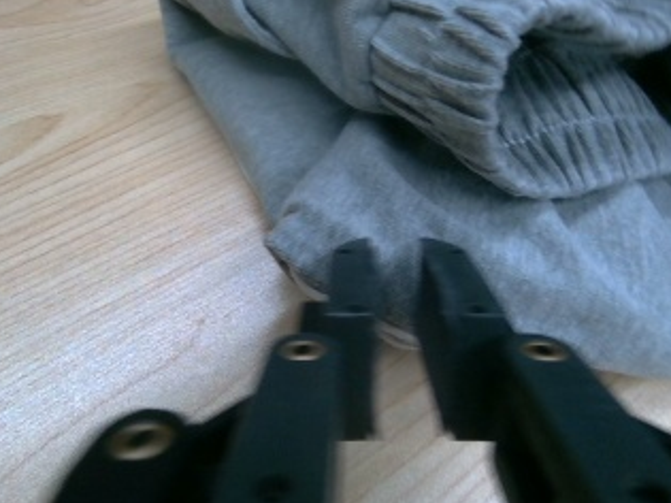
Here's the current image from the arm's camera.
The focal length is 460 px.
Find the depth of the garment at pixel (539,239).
~0.111 metres
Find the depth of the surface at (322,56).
~0.127 metres
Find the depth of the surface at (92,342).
~0.125 metres
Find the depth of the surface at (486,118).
~0.097 metres
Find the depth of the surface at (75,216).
~0.142 metres
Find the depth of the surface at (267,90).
~0.159 metres
